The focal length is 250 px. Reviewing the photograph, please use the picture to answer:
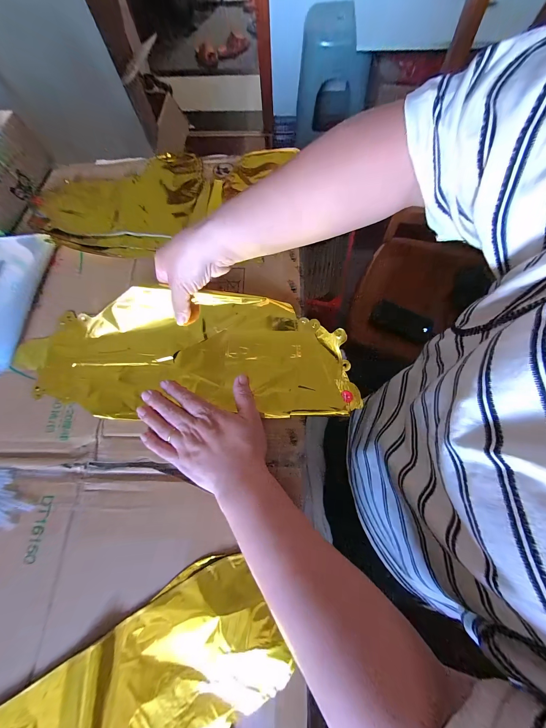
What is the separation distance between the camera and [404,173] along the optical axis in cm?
20.7

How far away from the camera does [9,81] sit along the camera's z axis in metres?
0.508

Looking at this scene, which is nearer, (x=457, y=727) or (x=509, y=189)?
(x=457, y=727)

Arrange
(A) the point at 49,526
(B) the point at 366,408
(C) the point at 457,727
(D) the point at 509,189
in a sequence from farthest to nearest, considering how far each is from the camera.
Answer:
(B) the point at 366,408, (A) the point at 49,526, (D) the point at 509,189, (C) the point at 457,727

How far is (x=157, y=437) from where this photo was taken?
0.274 m

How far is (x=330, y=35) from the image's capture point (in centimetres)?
109.8

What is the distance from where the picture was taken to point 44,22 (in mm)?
452

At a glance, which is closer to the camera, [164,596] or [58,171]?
[164,596]

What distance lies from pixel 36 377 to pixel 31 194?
325 millimetres

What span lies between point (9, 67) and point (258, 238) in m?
0.686

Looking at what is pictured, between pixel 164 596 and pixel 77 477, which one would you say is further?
pixel 77 477

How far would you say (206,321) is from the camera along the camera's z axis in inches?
12.71

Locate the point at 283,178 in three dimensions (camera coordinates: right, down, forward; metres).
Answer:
(0.009, -0.162, 0.224)

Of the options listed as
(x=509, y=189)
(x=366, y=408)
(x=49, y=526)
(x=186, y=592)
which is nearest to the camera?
(x=509, y=189)

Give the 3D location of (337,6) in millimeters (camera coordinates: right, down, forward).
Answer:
(277, -1512, 1101)

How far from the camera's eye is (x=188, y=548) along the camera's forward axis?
0.249m

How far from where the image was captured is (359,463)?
0.372 metres

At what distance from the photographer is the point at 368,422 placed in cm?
38.5

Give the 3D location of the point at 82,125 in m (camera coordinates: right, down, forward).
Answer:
(-0.439, -0.549, 0.598)

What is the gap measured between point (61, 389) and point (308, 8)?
6.151 ft

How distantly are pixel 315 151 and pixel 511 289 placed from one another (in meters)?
0.195

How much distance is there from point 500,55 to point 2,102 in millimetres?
852

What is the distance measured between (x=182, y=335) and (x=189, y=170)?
305mm
